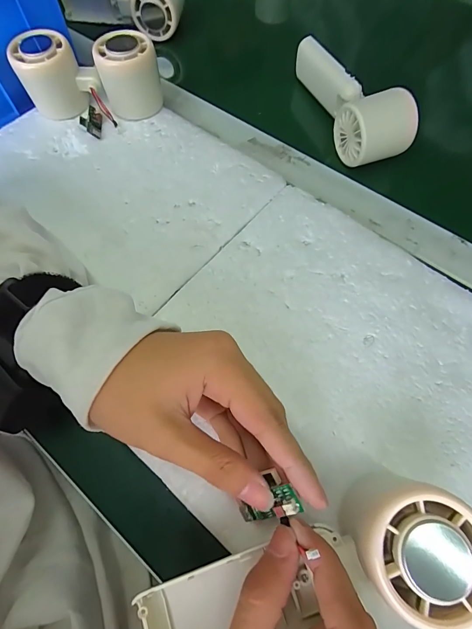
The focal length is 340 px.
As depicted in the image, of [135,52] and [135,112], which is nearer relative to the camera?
[135,52]

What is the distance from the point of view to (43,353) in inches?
6.92

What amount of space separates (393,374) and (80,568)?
0.274 metres

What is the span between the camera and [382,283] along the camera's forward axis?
266 mm

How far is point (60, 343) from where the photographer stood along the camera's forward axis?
0.175 metres

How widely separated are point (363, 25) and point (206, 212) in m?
0.713

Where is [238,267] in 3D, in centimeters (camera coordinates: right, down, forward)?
(0.2, -3.8, 27.7)

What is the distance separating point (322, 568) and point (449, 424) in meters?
0.131

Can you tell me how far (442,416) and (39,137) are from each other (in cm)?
42.8

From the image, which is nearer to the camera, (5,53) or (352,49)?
(5,53)

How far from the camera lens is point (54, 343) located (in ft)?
0.573

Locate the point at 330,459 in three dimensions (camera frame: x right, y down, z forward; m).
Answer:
(0.060, 0.092, 0.216)

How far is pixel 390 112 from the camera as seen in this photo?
29.3 cm

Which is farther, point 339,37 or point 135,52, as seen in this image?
point 339,37

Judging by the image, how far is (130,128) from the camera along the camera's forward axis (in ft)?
1.132

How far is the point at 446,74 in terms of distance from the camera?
56.1cm

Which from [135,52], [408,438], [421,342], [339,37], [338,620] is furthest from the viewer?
[339,37]

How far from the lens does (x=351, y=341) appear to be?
247mm

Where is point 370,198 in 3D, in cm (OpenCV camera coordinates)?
(12.1, -10.5, 30.7)

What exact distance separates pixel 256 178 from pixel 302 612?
0.306 meters

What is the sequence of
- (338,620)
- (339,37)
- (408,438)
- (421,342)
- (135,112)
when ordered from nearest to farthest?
(338,620)
(408,438)
(421,342)
(135,112)
(339,37)

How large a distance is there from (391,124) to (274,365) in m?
0.232

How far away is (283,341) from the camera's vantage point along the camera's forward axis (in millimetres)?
250
